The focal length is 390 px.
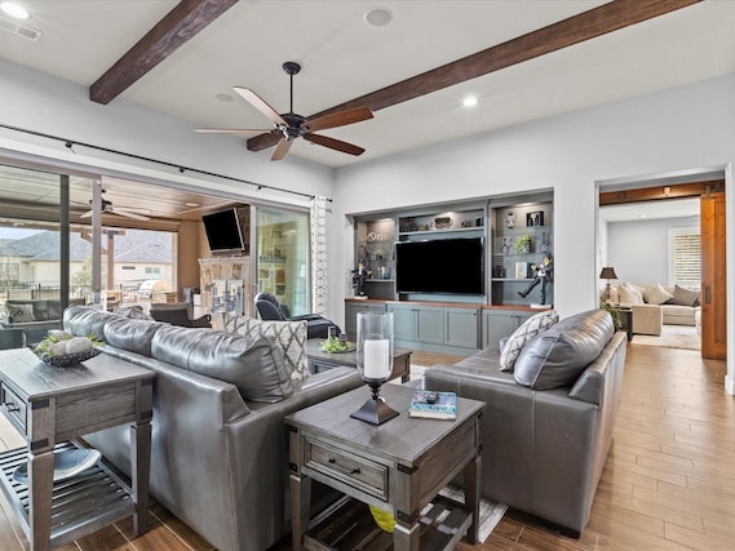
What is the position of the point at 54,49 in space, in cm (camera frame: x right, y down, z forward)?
(-274, -198, 348)

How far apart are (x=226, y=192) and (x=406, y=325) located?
3.39 meters

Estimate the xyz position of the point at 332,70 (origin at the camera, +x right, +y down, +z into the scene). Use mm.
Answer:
(-339, -1998, 3831)

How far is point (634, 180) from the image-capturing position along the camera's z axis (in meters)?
4.50

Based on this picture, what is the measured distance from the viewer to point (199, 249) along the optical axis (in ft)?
32.7

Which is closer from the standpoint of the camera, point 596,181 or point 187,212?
point 596,181

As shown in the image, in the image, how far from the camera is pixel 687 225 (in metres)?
9.85

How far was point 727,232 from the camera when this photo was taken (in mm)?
3988

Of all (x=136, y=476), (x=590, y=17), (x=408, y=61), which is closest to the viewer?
(x=136, y=476)

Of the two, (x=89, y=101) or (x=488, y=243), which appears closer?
(x=89, y=101)

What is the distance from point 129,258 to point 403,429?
39.7 feet

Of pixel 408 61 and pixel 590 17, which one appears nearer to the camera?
pixel 590 17

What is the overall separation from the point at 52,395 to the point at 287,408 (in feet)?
3.07

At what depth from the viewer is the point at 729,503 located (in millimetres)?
2075

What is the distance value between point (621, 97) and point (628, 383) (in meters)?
3.19

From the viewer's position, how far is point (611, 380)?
213 cm

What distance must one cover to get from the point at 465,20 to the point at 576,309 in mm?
3449

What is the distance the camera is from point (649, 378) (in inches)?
177

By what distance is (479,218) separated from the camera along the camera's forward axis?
6070 mm

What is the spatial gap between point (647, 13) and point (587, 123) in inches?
79.5

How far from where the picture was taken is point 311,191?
685cm

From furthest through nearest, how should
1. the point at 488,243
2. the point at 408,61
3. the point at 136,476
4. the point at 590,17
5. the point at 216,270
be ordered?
the point at 216,270 > the point at 488,243 > the point at 408,61 > the point at 590,17 > the point at 136,476

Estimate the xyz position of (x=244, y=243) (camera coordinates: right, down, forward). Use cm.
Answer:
(-216, -57, 695)
